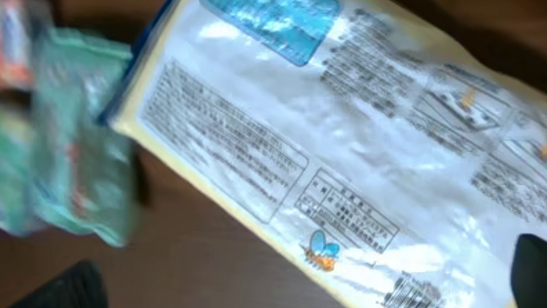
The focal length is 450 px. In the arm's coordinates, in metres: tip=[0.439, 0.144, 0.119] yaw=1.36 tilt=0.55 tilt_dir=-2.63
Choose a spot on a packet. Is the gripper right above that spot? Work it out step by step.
Packet: at (383, 154)
Going straight down, the gripper lands at: (381, 205)
Offset right in the picture ≈ 0.001 m
Offset up in the picture ≈ 0.021 m
Picture right, in the arm's axes = (cos(yaw), sin(yaw)) = (cos(1.36), sin(1.36)) = (0.209, 0.978)
Picture up, in the arm's axes = (-sin(yaw), cos(yaw)) = (-0.978, 0.209)
Move = offset right · picture right + offset up · picture up = 0.001 · (0.209, 0.978) + 0.021 · (-0.978, 0.209) = (-0.020, 0.005) m
Goal = tip + move = (0.439, 0.144) + (-0.020, 0.005) = (0.419, 0.149) m
Length of the move = √((-0.020)² + 0.005²) = 0.021 m
Lined up (within 0.02 m)? 0.021 ≥ 0.02, so no
